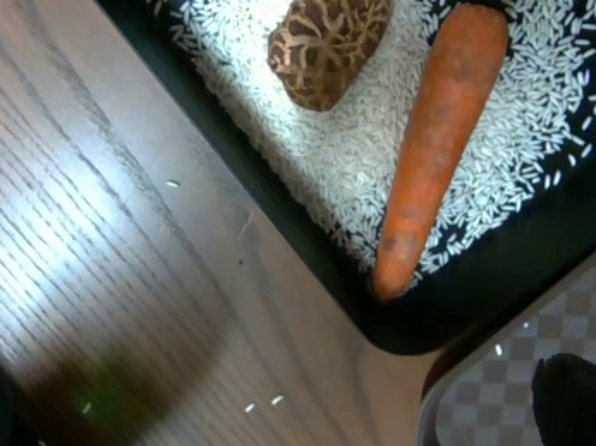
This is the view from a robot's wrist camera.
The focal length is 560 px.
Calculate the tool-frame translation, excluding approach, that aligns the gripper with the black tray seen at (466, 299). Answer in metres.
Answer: Right by 0.091 metres, then down by 0.089 metres.
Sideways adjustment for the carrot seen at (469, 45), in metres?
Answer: Right by 0.078 metres.
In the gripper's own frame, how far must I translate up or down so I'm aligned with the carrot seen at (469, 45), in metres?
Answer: Up by 0.027 metres.
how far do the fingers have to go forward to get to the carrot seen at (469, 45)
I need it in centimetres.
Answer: 15.3 centimetres.
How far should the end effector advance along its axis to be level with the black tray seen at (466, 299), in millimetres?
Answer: 142 millimetres.
